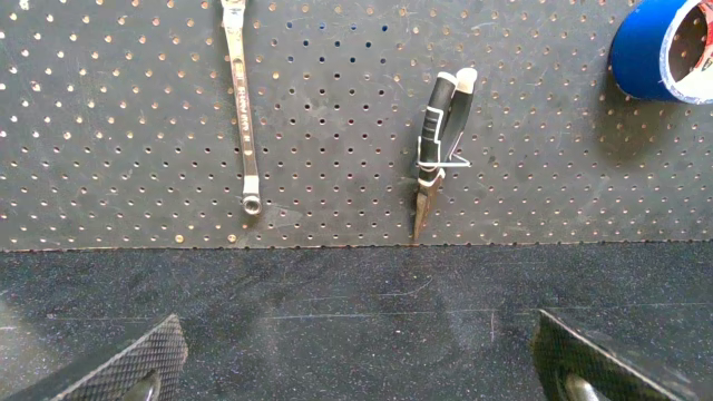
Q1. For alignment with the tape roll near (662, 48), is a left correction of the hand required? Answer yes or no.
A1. no

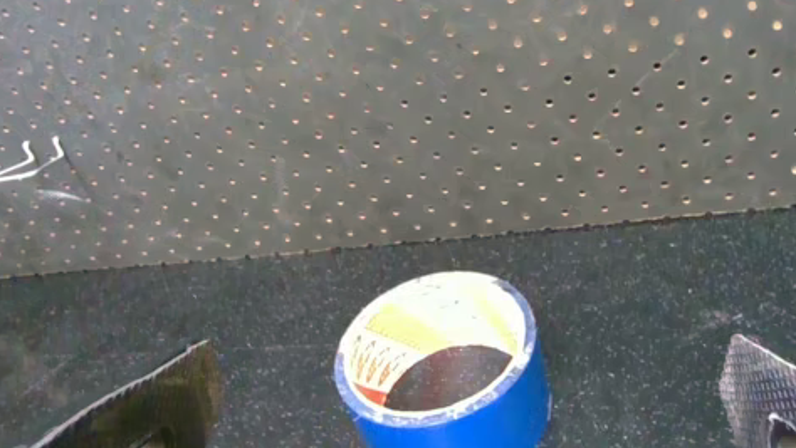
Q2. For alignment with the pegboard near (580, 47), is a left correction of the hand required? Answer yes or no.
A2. no

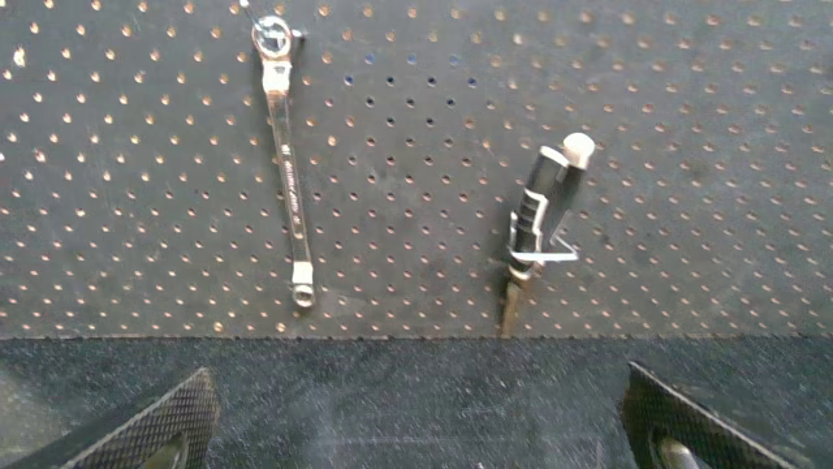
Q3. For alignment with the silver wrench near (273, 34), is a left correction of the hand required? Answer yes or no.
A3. yes

